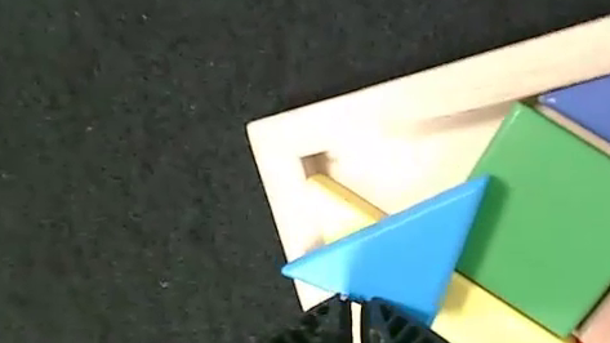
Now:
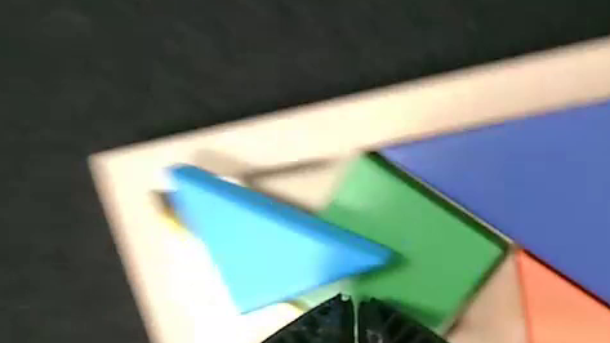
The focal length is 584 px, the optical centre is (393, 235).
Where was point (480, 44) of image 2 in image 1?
out of view
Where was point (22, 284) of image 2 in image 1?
[158, 262]
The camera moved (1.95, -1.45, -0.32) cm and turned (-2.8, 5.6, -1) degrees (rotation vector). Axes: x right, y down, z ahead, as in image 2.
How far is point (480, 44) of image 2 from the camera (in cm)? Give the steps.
Same point in image 1: out of view, so can't triangulate
Estimated depth ≈ 12.1 cm
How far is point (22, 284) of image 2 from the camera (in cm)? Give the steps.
Same point in image 1: (158, 262)
Lens distortion: small
With the camera's turn undone = (158, 262) rotated by (2.8, -5.6, 1) degrees = (89, 229)
Parallax in x = 89 − 22 = 67 px
Pixels from centre = 89 − 393 = -304 px
Depth = (focal length × move right − pixels from centre × move ahead) ÷ parallax = (584 × 1.95 − (-304) × (-0.32)) ÷ 67 = (1138.8 − 97.28) ÷ 67 = 1041.52 ÷ 67 = 15.5 cm
